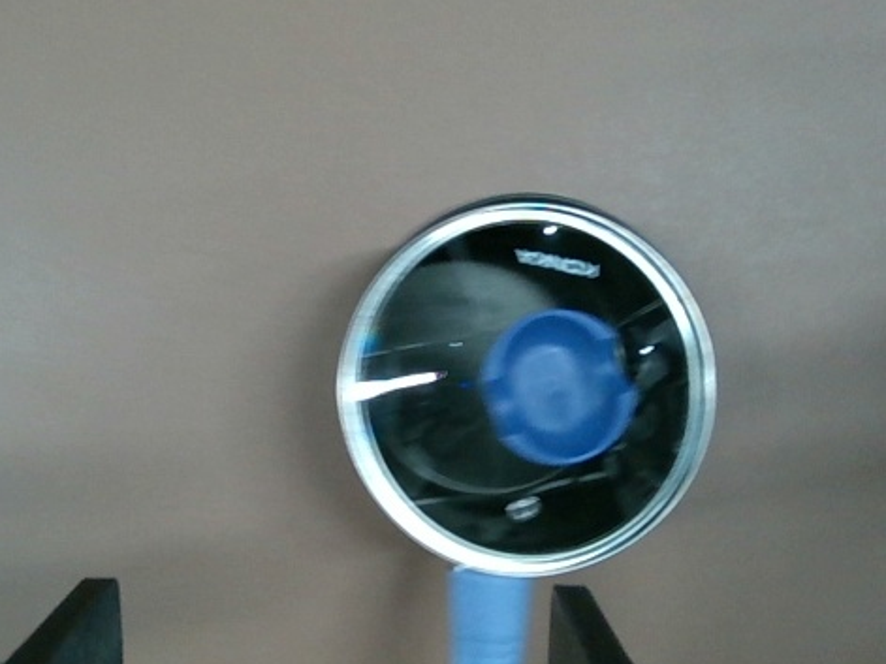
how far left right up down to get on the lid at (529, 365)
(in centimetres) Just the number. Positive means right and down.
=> [7.0, -4.4]
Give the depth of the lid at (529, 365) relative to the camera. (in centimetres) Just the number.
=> 29.6
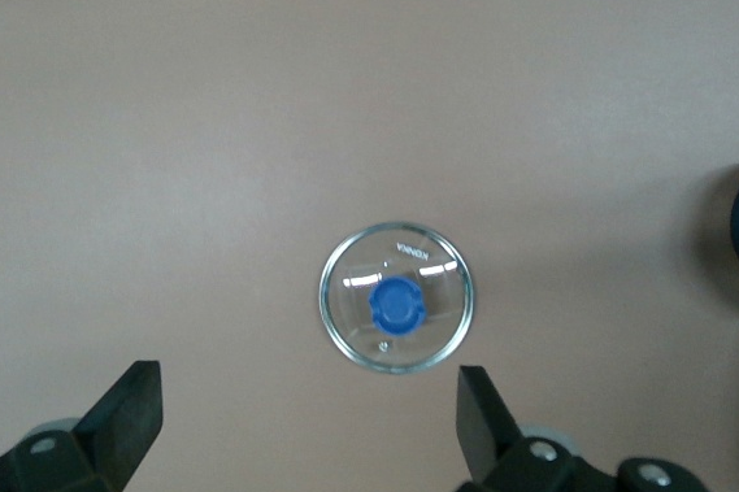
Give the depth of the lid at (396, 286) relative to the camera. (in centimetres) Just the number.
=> 52.5
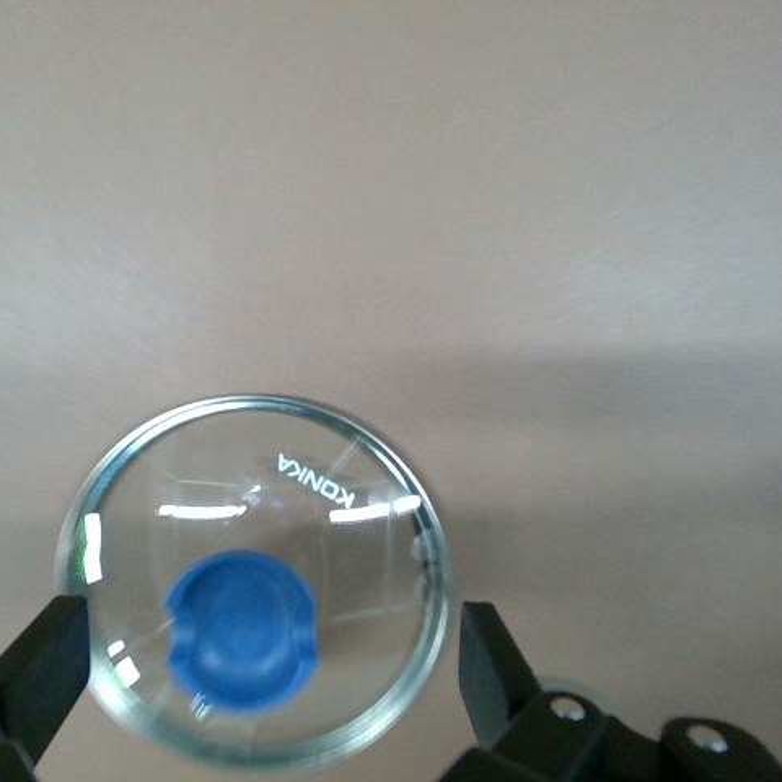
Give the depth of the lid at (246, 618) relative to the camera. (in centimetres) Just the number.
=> 23.6
